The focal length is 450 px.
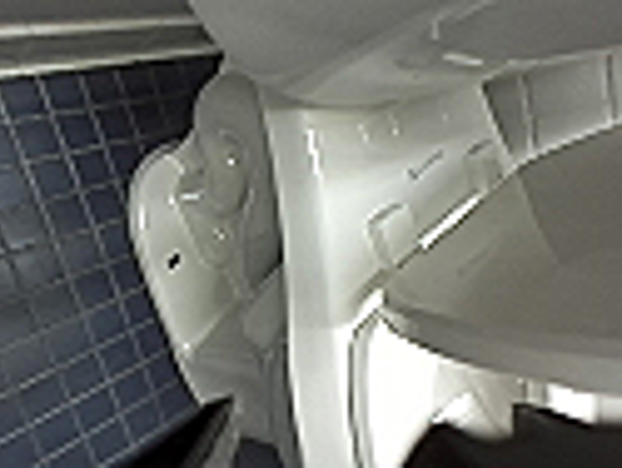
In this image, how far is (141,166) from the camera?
0.649m

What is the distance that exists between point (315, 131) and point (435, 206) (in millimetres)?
137

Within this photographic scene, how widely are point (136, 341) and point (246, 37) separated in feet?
1.740

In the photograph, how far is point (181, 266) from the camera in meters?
0.665

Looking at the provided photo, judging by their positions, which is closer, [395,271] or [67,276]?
[395,271]

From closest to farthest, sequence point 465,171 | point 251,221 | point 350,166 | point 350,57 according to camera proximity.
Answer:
point 350,57
point 350,166
point 465,171
point 251,221

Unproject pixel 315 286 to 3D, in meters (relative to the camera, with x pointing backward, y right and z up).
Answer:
(-0.315, 0.003, -0.037)

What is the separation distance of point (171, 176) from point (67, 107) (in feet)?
0.544

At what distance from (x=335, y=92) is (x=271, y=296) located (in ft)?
0.777

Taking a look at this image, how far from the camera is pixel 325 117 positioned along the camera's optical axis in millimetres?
315

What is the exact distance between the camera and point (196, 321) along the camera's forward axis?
67.5cm

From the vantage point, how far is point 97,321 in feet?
1.989

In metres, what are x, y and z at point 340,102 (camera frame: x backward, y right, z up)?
(-0.304, 0.020, 0.089)

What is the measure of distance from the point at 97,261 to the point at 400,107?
1.533 ft

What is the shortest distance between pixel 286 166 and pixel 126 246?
16.44 inches

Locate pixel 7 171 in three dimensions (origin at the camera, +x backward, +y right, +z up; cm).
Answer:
(-54.4, -38.4, 7.9)

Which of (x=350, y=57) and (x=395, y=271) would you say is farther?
(x=395, y=271)

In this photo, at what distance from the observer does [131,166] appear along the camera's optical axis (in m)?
0.655

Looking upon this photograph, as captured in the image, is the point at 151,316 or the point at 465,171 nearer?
the point at 465,171

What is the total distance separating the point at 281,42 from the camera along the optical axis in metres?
0.231

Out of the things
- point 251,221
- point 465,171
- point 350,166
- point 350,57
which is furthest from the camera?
point 251,221

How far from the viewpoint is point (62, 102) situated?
0.593 metres

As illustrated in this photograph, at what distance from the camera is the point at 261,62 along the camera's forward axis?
0.253 metres
